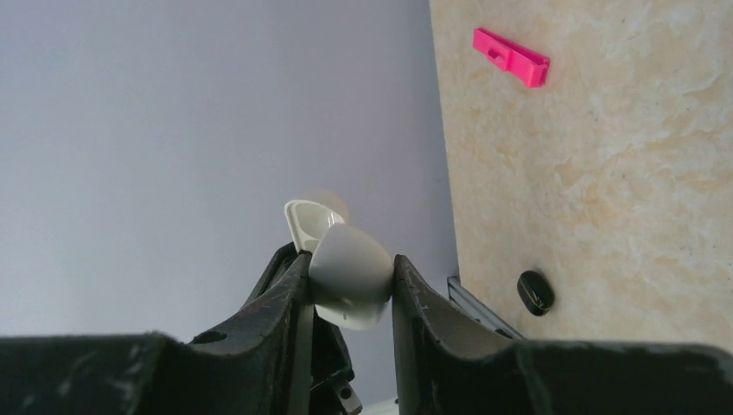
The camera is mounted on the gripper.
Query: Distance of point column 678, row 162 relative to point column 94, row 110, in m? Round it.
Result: 0.80
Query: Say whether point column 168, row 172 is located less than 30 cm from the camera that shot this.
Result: no
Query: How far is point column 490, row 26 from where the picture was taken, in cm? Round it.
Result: 48
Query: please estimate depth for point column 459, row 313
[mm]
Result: 89
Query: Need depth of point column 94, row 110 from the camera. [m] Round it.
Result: 0.64
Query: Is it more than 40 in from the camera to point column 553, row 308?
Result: no
